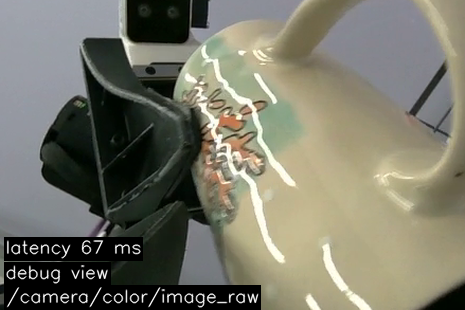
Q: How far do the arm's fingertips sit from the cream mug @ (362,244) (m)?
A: 0.060m
